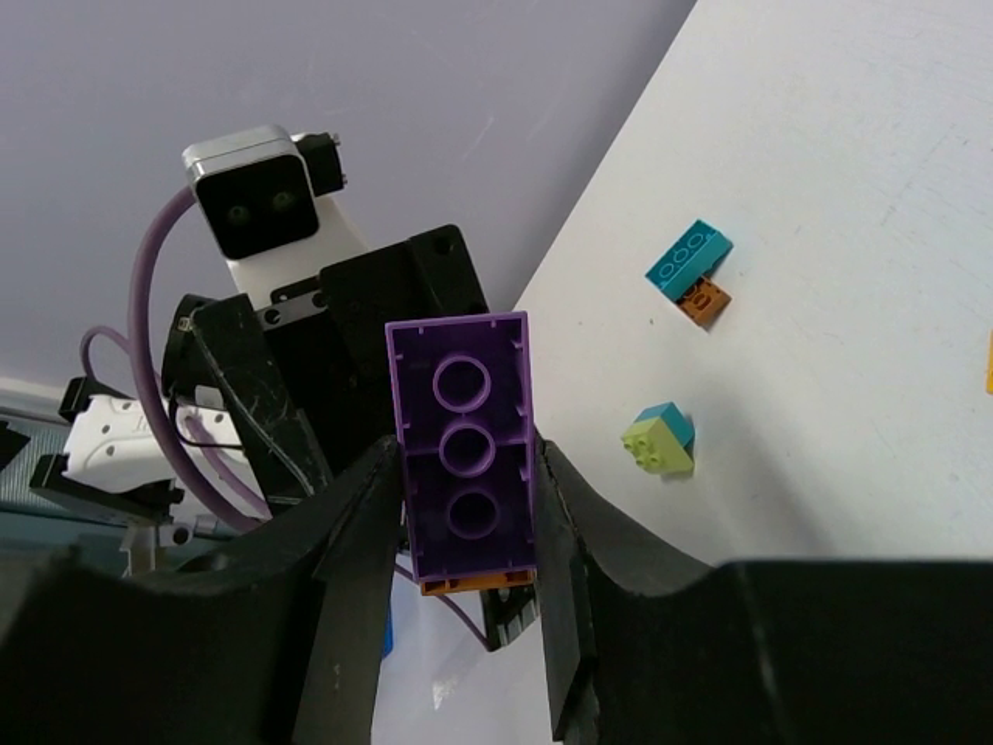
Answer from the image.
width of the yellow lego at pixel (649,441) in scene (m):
0.035
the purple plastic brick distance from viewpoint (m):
0.141
